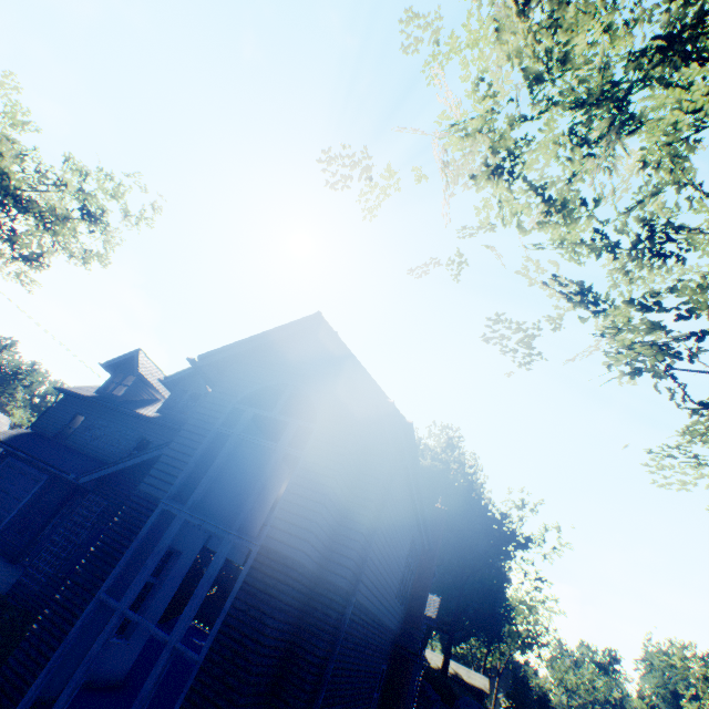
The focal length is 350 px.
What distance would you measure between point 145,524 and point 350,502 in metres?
4.10

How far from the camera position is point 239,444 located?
11.0 m

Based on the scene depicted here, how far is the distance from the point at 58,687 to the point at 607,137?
38.4ft

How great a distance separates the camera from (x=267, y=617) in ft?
18.2

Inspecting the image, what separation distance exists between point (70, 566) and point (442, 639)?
229 feet

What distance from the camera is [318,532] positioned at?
6.52 meters

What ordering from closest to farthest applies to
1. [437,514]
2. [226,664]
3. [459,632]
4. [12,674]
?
[226,664]
[12,674]
[437,514]
[459,632]

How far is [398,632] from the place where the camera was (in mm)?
13039

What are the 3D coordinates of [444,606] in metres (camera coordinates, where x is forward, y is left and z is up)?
(58.22, -14.83, -41.39)

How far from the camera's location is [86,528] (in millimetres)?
11297

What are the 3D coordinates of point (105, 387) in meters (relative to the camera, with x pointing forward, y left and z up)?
(20.34, 14.27, -1.88)

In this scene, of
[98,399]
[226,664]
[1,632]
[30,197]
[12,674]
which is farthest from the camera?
[30,197]

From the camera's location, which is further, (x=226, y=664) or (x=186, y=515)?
(x=186, y=515)

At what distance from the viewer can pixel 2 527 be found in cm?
1493

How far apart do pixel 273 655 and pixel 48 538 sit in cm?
1610

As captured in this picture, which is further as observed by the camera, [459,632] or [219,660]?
[459,632]

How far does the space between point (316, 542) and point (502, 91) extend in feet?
26.4

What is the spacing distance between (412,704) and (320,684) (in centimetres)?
2310

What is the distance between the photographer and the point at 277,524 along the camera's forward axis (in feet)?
21.3

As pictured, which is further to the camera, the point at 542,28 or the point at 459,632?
the point at 459,632

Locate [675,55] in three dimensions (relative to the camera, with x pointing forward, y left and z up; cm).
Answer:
(390, -353, 329)

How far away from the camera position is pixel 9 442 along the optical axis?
54.4ft

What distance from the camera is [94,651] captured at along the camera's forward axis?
5.71m
